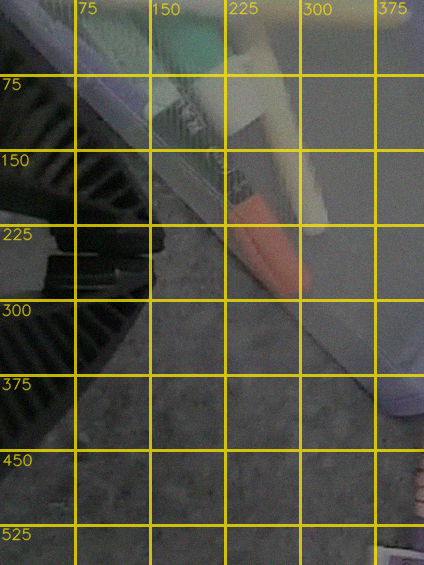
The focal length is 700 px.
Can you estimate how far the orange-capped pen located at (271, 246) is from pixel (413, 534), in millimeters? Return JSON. {"estimate_mm": 145}
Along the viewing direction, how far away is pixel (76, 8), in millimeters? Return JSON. {"estimate_mm": 223}
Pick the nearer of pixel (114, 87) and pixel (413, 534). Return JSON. {"estimate": "pixel (114, 87)"}
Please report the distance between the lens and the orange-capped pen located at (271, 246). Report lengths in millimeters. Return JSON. {"estimate_mm": 249}
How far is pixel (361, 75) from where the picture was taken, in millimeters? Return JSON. {"estimate_mm": 280}
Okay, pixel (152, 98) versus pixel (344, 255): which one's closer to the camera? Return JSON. {"estimate": "pixel (152, 98)"}
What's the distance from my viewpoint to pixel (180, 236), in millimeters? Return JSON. {"estimate_mm": 249}
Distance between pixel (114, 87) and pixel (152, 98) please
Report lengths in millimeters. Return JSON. {"estimate_mm": 13}
